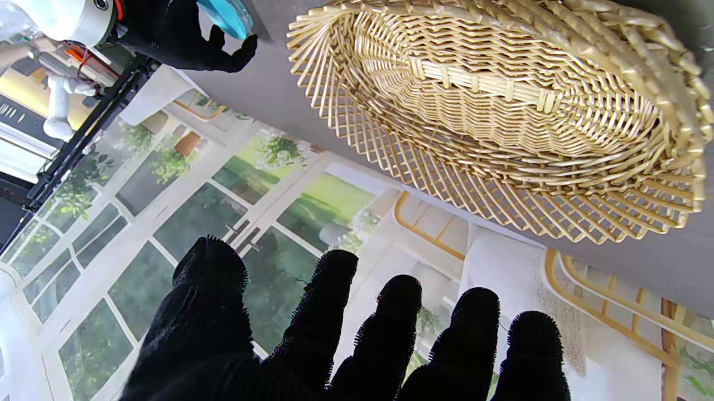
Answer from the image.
Depth-wise, point (177, 238) exceeds point (374, 200) by 10.1 centimeters.
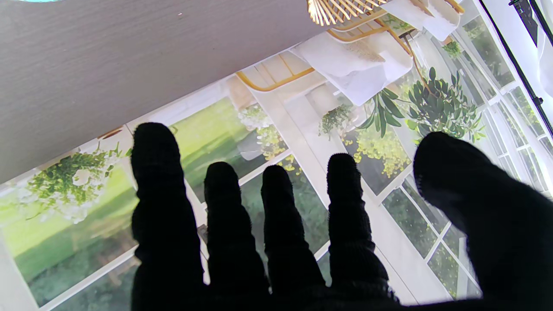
Depth-wise, point (512, 41) exceeds point (225, 87) by 80.4 centimeters.
